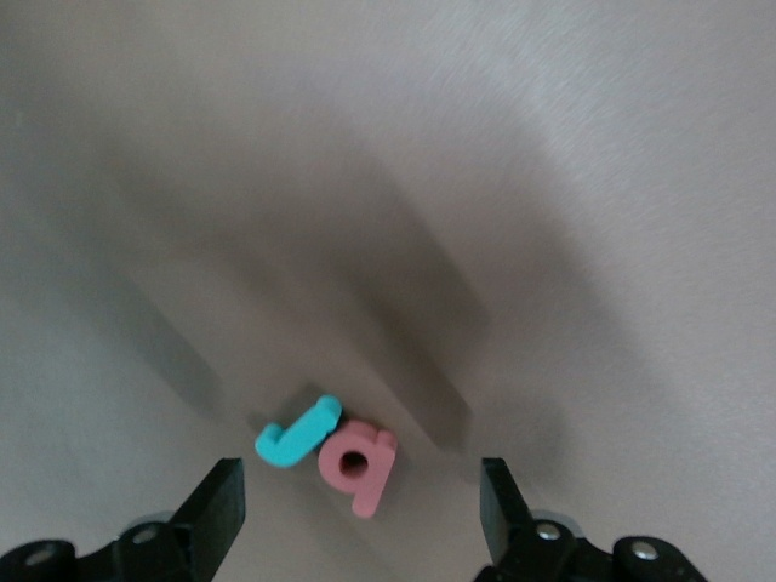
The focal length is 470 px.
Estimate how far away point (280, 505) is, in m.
0.18
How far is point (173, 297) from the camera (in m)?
0.16
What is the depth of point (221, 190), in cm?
14.7
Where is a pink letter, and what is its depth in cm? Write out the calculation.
Location: (357, 457)
Opposite edges: (319, 453), (386, 478)
Size in pixels = √((386 - 319)² + (478 - 453)²) = 72 px
Physical size ≈ 2.4 cm
Distance from the camera = focal length · physical size / size in pixels = 470 · 2.4 / 72 = 15.7 cm
